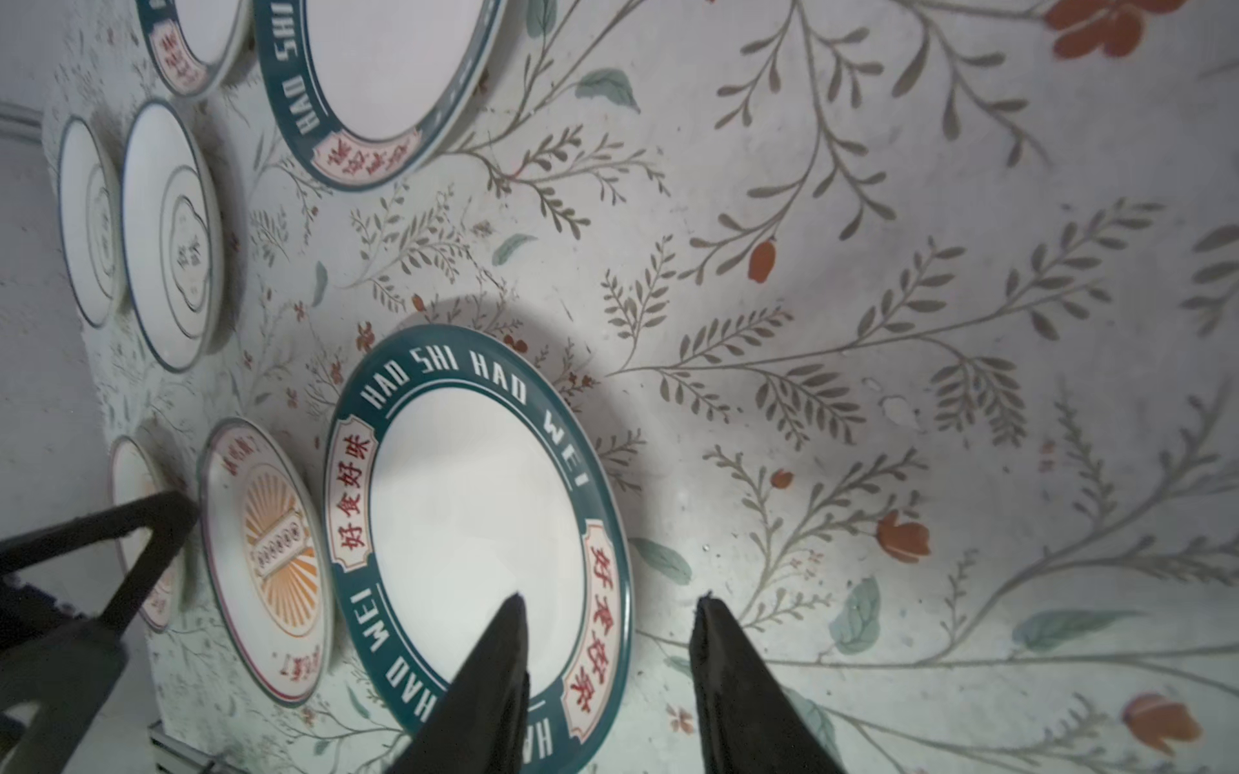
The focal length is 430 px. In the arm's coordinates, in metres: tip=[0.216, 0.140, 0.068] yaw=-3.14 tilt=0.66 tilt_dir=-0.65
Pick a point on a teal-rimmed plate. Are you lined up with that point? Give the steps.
Teal-rimmed plate: at (468, 495)
Going straight down, the gripper lands at: (709, 527)
Offset right in the picture ≈ -0.113 m
Offset up in the picture ≈ -0.009 m (measured in the arm's xy plane; from this camera angle, the point appears above the landing spot)
Picture right, in the arm's axes = (cos(yaw), sin(yaw)) = (cos(-3.14), sin(-3.14)) = (-1.000, -0.002)
Picture up, in the arm's axes = (-sin(yaw), cos(yaw)) = (0.002, -1.000)
Move = offset right × picture right + offset up × picture up = -0.113 × (-1.000, -0.002) + (-0.009) × (0.002, -1.000) = (0.113, 0.009) m
Target = tip + move = (0.216, 0.140) + (0.113, 0.009) = (0.329, 0.149) m
Length of the move = √(0.113² + 0.009²) = 0.113 m
Lined up (within 0.02 m)? 0.113 ≥ 0.02, so no
